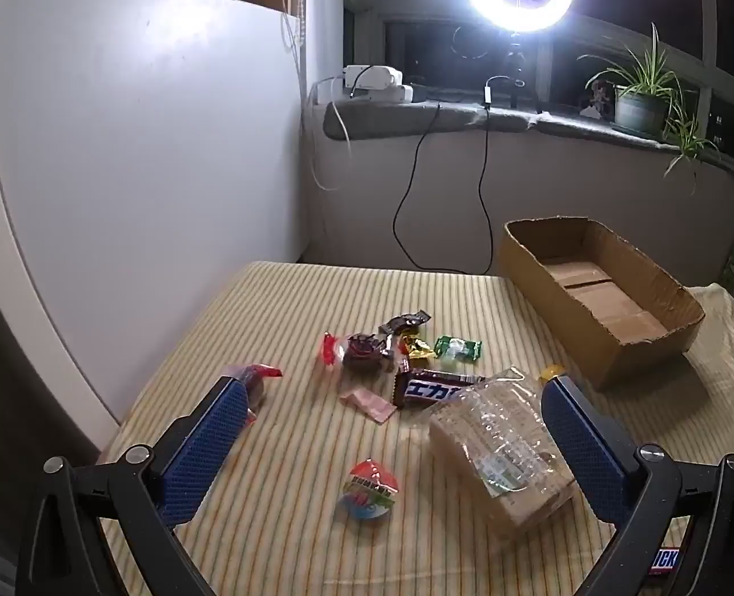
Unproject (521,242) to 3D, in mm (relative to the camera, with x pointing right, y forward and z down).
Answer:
(214, 451, -76)

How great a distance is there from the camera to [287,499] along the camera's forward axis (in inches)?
8.41

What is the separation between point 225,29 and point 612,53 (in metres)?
1.434

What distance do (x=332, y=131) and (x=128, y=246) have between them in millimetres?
499

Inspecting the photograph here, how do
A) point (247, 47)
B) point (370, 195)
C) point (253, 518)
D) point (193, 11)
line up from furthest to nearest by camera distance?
point (370, 195) → point (247, 47) → point (193, 11) → point (253, 518)

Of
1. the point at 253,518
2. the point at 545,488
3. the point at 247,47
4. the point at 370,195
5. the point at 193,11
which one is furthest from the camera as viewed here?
the point at 370,195

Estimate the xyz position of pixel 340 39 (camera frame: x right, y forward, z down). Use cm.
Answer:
(-8.6, 76.2, -69.3)

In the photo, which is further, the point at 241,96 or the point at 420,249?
the point at 420,249

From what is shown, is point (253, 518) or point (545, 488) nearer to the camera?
point (545, 488)

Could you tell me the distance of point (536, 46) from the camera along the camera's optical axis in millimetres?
994

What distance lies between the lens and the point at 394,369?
0.307 m

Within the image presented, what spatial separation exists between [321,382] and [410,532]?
15.4cm

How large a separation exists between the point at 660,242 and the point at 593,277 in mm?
467

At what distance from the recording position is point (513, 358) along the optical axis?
1.053 ft

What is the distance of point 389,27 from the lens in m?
1.099

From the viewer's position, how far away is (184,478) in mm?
68

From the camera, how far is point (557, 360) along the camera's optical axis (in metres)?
0.313

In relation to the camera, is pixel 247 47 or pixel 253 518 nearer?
pixel 253 518

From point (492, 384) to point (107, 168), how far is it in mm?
372

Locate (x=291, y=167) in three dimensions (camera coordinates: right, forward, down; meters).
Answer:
(-0.151, 0.646, -0.253)

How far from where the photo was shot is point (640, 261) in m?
0.358

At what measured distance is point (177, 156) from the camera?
13.10 inches

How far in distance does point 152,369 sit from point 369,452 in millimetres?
255
